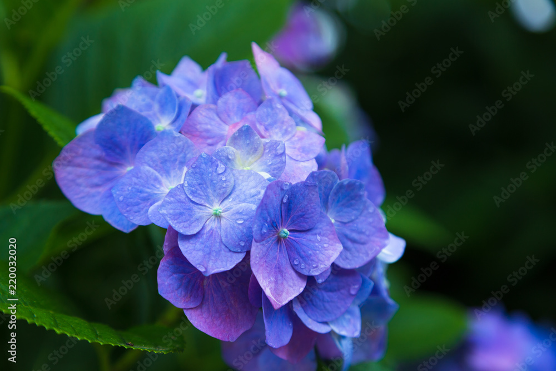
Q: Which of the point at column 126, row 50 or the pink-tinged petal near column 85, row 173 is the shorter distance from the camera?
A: I'd say the pink-tinged petal near column 85, row 173.
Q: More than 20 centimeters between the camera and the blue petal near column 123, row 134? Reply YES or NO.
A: YES
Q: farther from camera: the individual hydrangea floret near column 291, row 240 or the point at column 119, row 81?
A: The point at column 119, row 81.
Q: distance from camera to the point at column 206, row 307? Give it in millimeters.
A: 239 millimeters from the camera.
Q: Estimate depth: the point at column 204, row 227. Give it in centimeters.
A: About 23.5 centimeters.
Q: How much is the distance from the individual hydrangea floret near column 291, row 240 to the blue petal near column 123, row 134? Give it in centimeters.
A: That's roughly 6.8 centimeters.
